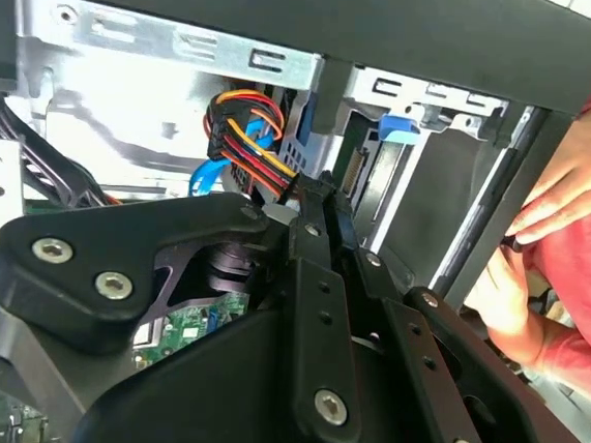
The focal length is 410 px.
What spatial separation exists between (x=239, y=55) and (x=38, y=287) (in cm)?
8.7

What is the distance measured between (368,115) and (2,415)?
0.389 metres

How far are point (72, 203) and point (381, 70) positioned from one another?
152mm

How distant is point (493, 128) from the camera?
18.5 centimetres

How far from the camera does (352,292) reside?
0.119 meters

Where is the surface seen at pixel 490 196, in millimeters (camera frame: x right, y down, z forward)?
(97, -13, 205)

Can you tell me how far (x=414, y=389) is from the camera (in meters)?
0.079

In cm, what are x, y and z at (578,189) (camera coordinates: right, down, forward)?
(28.9, -3.2, 42.1)

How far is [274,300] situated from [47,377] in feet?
0.159

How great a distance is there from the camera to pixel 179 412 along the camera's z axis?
0.061 metres

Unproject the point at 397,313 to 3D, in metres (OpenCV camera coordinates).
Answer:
(0.025, 0.023, 0.102)

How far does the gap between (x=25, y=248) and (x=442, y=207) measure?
0.729 ft

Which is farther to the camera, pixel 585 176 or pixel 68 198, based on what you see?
pixel 585 176

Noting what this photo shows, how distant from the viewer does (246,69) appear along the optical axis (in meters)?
0.126

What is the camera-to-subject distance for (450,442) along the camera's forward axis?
68 millimetres

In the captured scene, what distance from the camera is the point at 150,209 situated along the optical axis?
96mm

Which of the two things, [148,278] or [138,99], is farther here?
[138,99]

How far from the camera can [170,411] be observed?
61 millimetres

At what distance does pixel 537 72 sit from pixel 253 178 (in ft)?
0.520

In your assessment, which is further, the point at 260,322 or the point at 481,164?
the point at 481,164

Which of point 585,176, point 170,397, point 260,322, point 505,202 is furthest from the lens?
point 585,176

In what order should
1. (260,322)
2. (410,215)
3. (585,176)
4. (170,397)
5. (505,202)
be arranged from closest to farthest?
(170,397) → (260,322) → (505,202) → (410,215) → (585,176)

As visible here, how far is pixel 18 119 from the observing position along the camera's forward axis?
14.4cm
